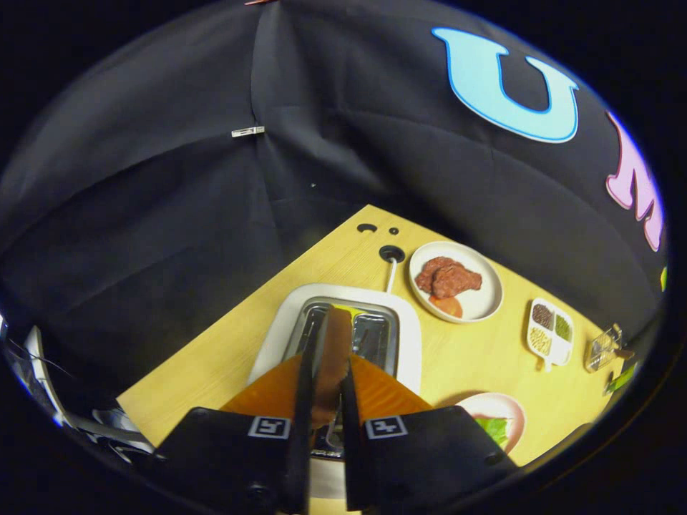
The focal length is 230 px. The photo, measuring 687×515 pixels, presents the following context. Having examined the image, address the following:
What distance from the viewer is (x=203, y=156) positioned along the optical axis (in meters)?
0.473

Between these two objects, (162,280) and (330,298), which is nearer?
(330,298)

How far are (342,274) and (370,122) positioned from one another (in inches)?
16.47

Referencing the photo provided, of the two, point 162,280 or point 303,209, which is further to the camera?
point 303,209

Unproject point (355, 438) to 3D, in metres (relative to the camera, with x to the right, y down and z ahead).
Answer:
(0.005, 0.072, 0.058)

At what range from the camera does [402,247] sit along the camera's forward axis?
500mm

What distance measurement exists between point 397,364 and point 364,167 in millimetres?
572

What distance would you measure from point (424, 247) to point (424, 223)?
0.169m

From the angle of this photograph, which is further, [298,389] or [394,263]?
[394,263]

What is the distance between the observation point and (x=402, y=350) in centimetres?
15.9

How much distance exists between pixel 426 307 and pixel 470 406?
0.205m

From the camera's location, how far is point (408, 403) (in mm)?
79

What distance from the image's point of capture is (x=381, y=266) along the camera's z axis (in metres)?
0.453

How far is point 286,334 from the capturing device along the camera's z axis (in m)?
0.166

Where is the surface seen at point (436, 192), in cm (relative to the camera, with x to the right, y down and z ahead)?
(22.5, -17.9, 51.3)

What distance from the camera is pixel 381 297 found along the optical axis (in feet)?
0.638

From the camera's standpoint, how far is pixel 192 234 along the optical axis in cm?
56.2

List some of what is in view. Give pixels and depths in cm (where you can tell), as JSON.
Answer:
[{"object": "bread slice", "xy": [334, 342]}, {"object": "toaster", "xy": [408, 342], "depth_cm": 16.4}]
